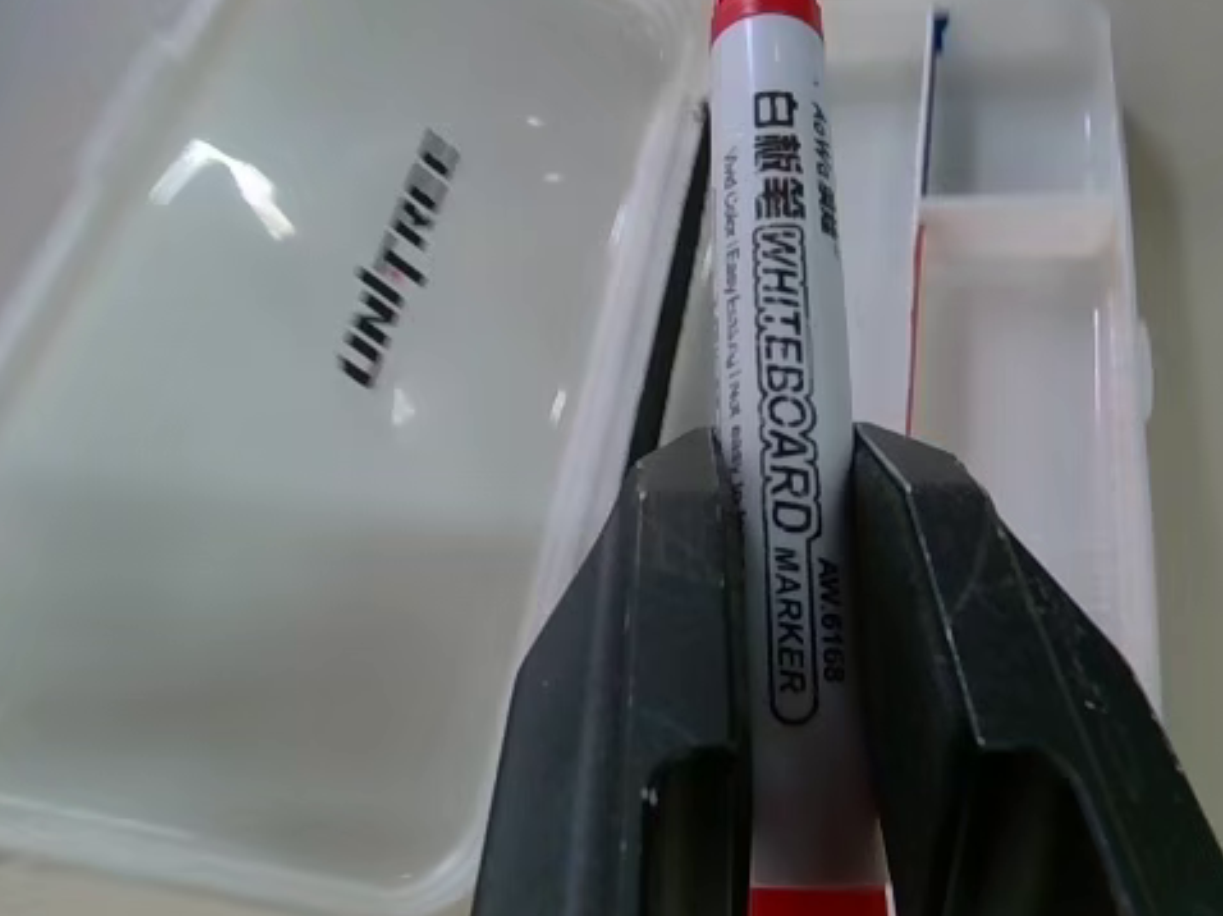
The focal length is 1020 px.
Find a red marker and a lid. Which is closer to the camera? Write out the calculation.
Red marker: at (779, 269), depth ≈ 9.8 cm
Lid: at (244, 518), depth ≈ 14.3 cm
Compare the depths: 9.8 < 14.3
Closer: red marker
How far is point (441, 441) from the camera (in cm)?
16.5
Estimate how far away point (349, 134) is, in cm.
17.4
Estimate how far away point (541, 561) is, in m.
0.17
